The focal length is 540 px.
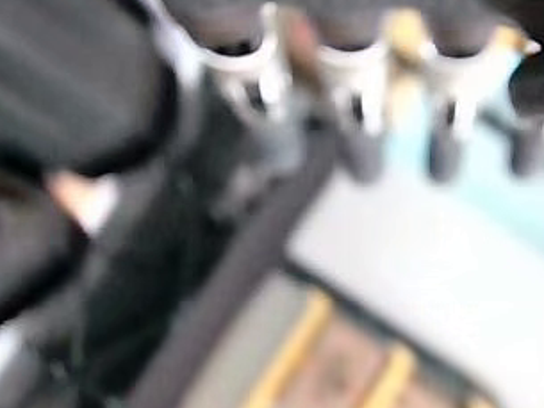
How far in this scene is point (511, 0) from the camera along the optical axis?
67mm

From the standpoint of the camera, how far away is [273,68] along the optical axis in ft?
0.473

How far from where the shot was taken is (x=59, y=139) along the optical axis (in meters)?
0.400

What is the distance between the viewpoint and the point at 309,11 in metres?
0.108

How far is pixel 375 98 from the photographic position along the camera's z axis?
141 millimetres

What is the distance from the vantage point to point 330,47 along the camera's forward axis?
0.423 feet

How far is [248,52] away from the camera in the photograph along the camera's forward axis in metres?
0.136

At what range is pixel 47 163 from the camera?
0.407m
